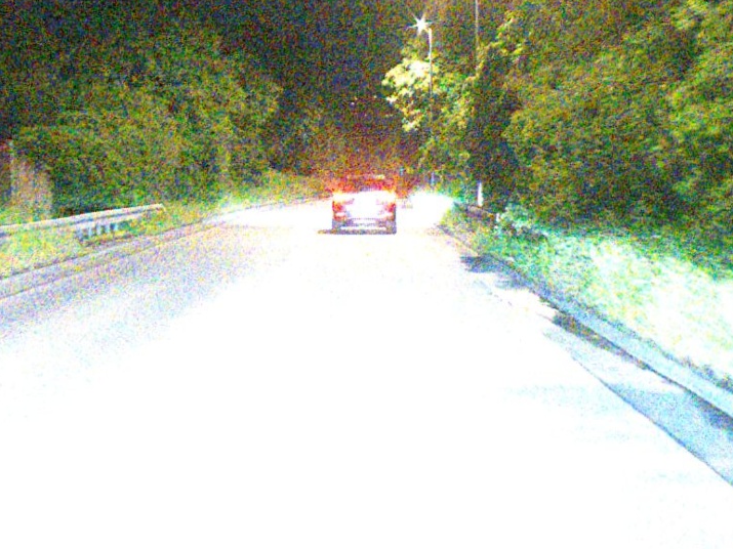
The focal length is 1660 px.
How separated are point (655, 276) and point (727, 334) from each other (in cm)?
331

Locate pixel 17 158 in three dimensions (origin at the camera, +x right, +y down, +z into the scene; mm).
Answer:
(-7098, -2261, 33708)

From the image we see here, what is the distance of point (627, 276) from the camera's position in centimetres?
1644

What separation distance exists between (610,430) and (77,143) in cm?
2938

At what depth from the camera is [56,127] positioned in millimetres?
40810

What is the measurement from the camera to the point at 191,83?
58.2 meters

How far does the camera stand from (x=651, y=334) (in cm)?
1440

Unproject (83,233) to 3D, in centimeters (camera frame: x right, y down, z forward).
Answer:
(-568, -81, 3336)

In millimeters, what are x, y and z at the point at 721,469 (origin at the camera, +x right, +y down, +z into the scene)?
(1923, 1003, 9010)

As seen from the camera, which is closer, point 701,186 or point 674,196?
point 701,186

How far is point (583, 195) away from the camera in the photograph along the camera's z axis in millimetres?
18177

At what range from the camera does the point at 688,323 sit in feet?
43.5

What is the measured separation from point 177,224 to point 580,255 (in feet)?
93.5

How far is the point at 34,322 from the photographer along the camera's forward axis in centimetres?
1829

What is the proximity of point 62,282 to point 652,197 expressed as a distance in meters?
10.1

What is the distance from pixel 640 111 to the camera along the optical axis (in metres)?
16.4

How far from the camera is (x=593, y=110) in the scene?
1935 centimetres

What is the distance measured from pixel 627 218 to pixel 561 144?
110 cm

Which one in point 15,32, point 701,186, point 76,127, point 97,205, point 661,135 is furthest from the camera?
point 15,32

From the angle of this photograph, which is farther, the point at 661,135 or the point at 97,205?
the point at 97,205

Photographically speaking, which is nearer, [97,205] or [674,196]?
[674,196]

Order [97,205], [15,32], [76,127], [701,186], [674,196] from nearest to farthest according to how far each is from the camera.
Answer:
[701,186] → [674,196] → [97,205] → [76,127] → [15,32]

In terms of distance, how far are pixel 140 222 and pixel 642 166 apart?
25.4m
